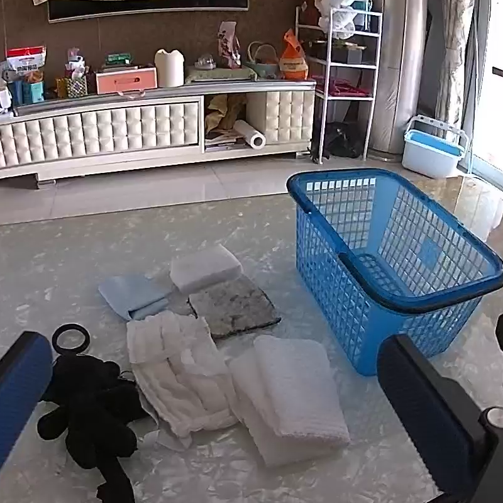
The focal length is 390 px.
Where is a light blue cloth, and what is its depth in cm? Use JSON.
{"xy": [134, 297], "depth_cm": 47.9}
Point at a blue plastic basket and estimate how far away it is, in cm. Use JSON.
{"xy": [385, 260], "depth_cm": 51.7}
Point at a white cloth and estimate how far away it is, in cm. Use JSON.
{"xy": [179, 368], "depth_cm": 37.2}
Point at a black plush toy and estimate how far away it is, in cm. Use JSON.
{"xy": [88, 388], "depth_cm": 31.3}
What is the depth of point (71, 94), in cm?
152.3
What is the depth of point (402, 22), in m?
1.647
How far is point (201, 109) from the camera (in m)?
1.725
